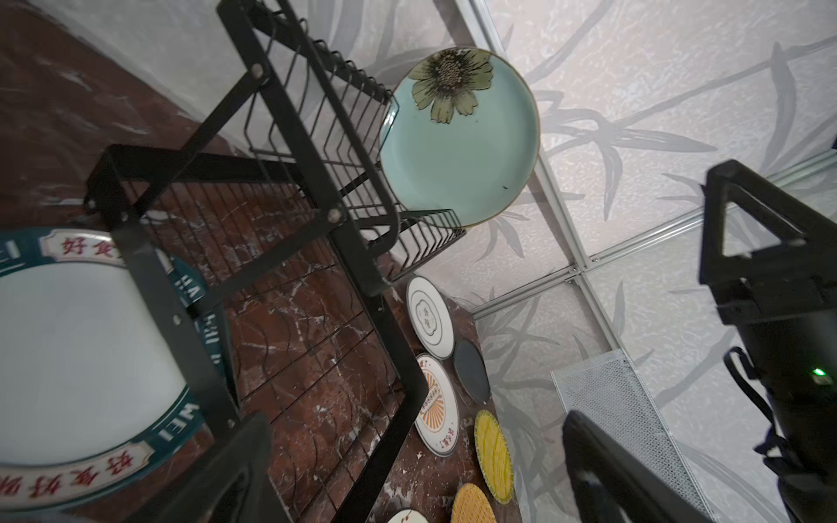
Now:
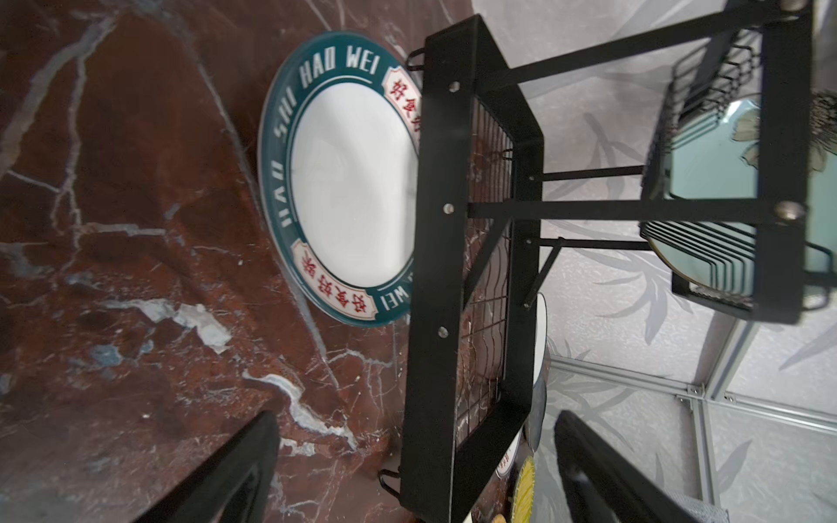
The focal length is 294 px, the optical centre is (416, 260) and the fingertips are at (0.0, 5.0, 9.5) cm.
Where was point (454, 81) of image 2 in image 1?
[121, 211]
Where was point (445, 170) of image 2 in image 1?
[157, 288]
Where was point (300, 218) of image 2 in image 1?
out of view
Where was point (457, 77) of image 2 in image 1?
[120, 207]
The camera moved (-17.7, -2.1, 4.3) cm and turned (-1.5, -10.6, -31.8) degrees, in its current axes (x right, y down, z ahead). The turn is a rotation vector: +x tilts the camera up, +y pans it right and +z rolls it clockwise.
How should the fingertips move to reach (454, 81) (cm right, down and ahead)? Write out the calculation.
Match in image 1: (121, 211)
Lens distortion: small
Without the rotation = (121, 211) rotated by (1.5, 10.6, 31.8) degrees = (269, 94)
Shift in x = 269 - 454 = -185 px
Pixels from centre = 269 - 416 = -147 px
Depth = (focal length * move right - pixels from centre * move ahead) / shift = (294 * (-17.7) - (-147) * 4.3) / (-185) = (-5203.8 - (-632.1)) / (-185) = -4571.7 / (-185) = 24.7 cm
Right of the camera ~ 3.2 cm
Down from the camera ~ -14.1 cm
Offset = (right, down, depth) - fingertips = (3.2, -14.1, 24.7) - (0.0, 5.0, 9.5) = (3.2, -19.1, 15.2) cm
Between the fingers? no
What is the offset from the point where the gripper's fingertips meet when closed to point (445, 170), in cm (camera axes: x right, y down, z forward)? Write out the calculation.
Match in image 1: (157, 288)
Lens distortion: small
Without the rotation = (157, 288) rotated by (1.5, 10.6, 31.8) degrees = (260, 168)
Shift in x = 260 - 445 = -185 px
Pixels from centre = 260 - 416 = -156 px
Depth = (focal length * move right - pixels from centre * move ahead) / shift = (294 * (-17.7) - (-156) * 4.3) / (-185) = (-5203.8 - (-670.8)) / (-185) = -4533 / (-185) = 24.5 cm
Right of the camera ~ 2.4 cm
Down from the camera ~ -7.0 cm
Offset = (right, down, depth) - fingertips = (2.4, -7.0, 24.5) - (0.0, 5.0, 9.5) = (2.4, -12.0, 15.0) cm
Between the fingers? no
